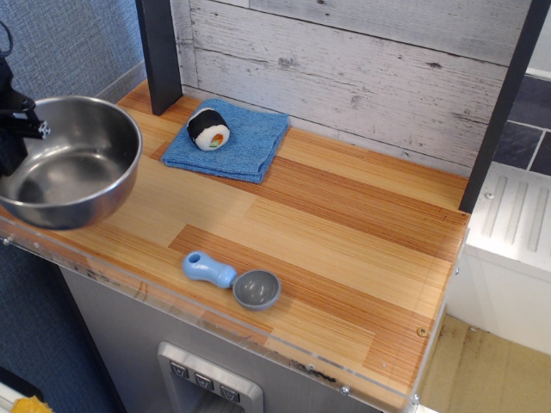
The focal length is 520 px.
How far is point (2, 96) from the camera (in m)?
0.37
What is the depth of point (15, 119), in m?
0.39
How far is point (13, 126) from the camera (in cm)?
38.0
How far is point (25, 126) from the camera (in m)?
0.38
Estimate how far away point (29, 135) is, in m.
0.38
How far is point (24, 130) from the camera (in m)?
0.38
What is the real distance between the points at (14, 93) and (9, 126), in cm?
2.5
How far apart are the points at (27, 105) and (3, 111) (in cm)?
1.8
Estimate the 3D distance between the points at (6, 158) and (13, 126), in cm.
3.1
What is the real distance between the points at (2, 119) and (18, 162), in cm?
4.6
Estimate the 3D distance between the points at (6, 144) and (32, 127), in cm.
3.1
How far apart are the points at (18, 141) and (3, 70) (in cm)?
5.6
